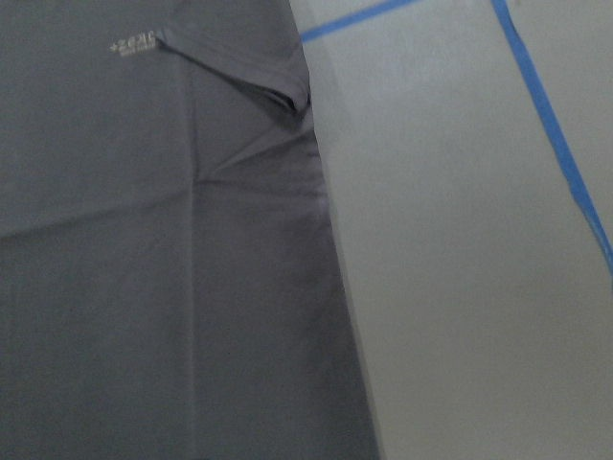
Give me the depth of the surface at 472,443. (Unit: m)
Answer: 0.279
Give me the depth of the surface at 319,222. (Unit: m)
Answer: 0.331
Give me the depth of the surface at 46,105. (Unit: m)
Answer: 0.414
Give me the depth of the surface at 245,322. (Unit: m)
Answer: 0.329
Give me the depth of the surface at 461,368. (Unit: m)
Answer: 0.289
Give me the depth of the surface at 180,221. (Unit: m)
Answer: 0.358
